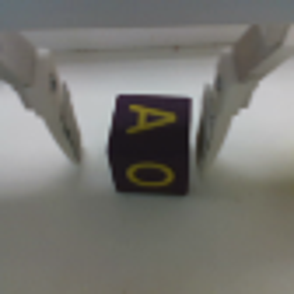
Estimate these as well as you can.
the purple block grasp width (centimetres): 3
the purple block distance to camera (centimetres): 16
